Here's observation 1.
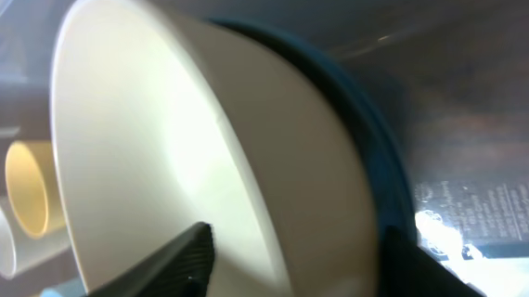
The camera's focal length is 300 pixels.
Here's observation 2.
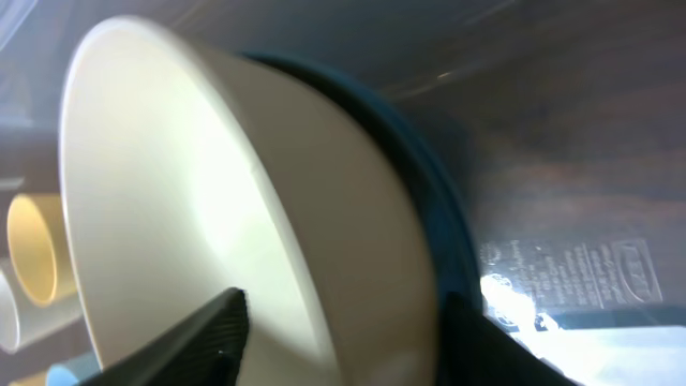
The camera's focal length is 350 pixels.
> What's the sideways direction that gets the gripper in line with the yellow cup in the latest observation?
left
